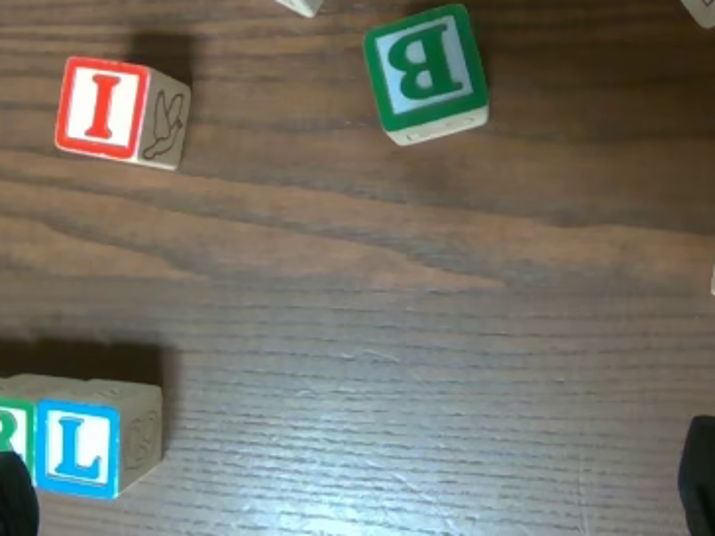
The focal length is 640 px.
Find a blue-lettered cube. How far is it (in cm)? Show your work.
Location: (97, 450)
Endpoints: (36, 437), (159, 441)
Apparent span = sqrt((159 - 36)^2 + (441 - 437)^2) = 123 px
Physical span: about 4.0 cm
Depth = focal length * physical span / apparent span = 640 * 4.0 / 123 = 20.8 cm
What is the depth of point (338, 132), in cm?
21.4
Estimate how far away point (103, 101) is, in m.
0.199
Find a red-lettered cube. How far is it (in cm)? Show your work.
Location: (122, 103)
Endpoints: (62, 101), (185, 123)
Apparent span = sqrt((185 - 62)^2 + (123 - 101)^2) = 125 px
Physical span: about 4.0 cm
Depth = focal length * physical span / apparent span = 640 * 4.0 / 125 = 20.5 cm
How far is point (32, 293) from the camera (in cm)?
24.2
